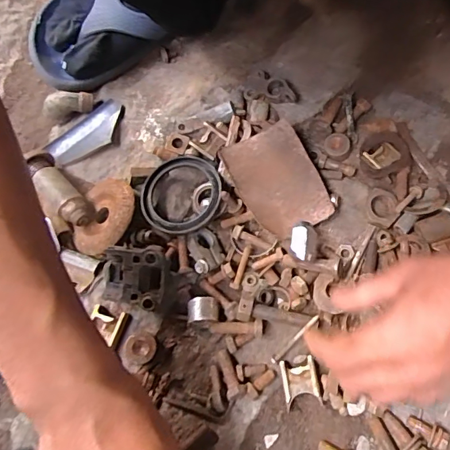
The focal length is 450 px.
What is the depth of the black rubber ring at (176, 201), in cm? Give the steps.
Opposite edges: (140, 195), (222, 195)
Physical span ≈ 7.5 cm
Apparent span = 222 − 140 = 82 px
Distance from the camera = focal length × physical span / apparent span = 450 × 7.5 / 82 = 41.2 cm
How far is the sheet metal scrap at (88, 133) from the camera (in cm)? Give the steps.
Opposite edges: (54, 161), (124, 107)
Physical span ≈ 8.9 cm
Apparent span = √((124 − 54)² + (161 − 107)²) = 88 px
Distance from the camera = focal length × physical span / apparent span = 450 × 8.9 / 88 = 45.5 cm
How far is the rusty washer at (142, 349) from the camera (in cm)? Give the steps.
Opposite edges: (123, 349), (157, 349)
Physical span ≈ 2.7 cm
Apparent span = 157 − 123 = 34 px
Distance from the camera = focal length × physical span / apparent span = 450 × 2.7 / 34 = 35.7 cm
